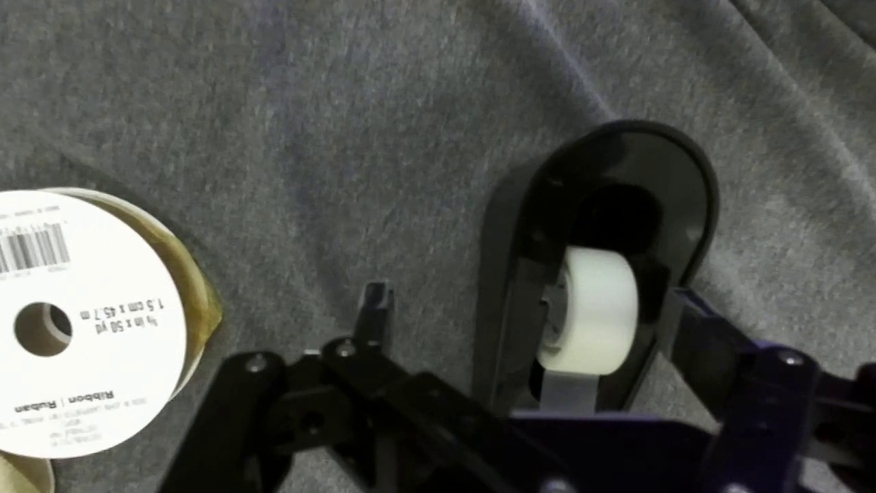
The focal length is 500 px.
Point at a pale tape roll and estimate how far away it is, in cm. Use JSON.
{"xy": [588, 351], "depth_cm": 15.6}
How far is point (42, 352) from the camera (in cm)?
18.9
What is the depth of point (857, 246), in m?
0.226
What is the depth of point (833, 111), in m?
0.211
